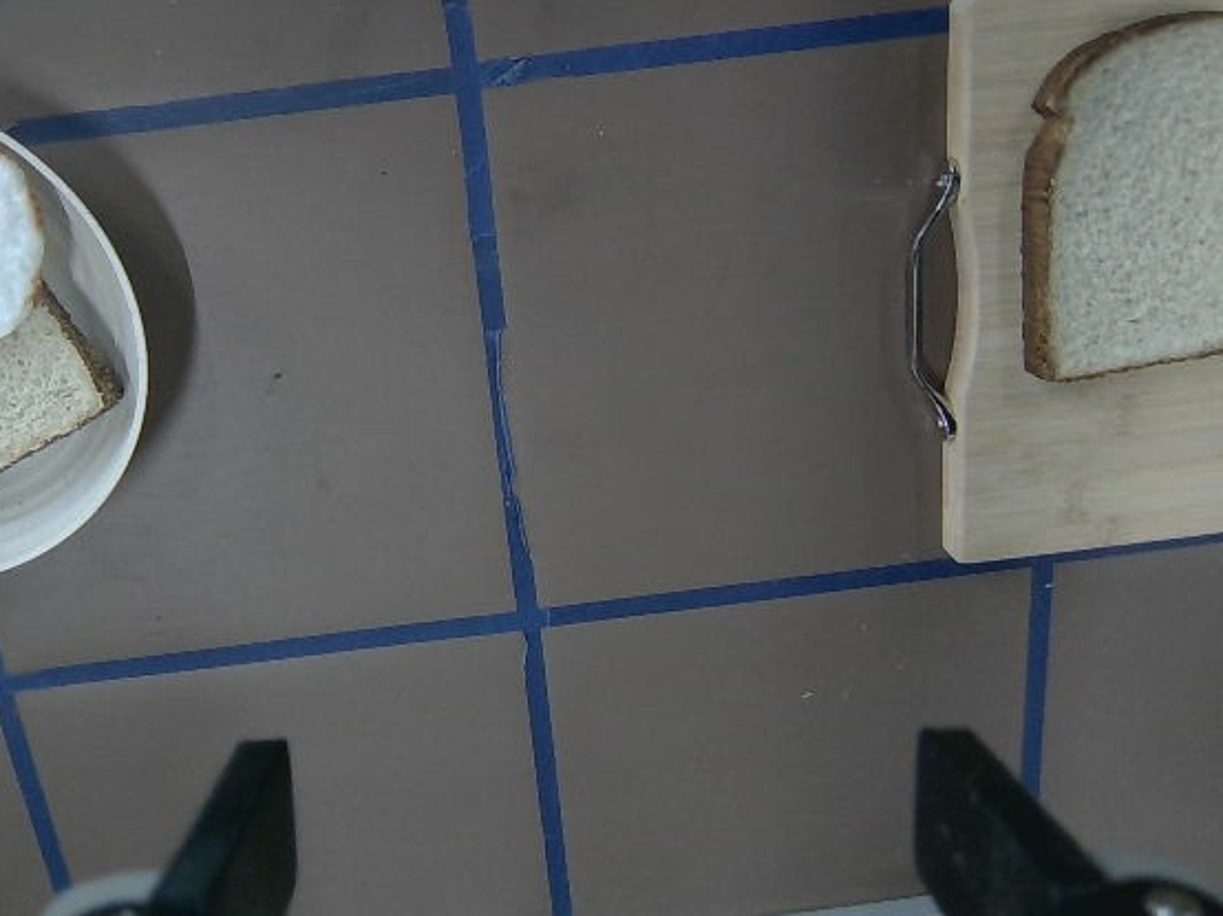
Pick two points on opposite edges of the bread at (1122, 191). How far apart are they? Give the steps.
Real size ~ 13.1 cm
Edge pixels: (1122, 29), (1122, 369)
Size in pixels = 369 - 29 = 340 px
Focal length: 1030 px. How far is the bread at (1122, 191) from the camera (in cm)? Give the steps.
Depth = focal length * real size / size in pixels = 1030 * 13.1 / 340 = 39.7 cm
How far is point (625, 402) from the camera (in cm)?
43.9
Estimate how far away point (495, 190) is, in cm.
41.0
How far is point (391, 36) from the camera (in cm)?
39.1
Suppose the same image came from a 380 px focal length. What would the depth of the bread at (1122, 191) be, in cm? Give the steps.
Depth = focal length * real size / size in pixels = 380 * 13.1 / 340 = 14.6 cm
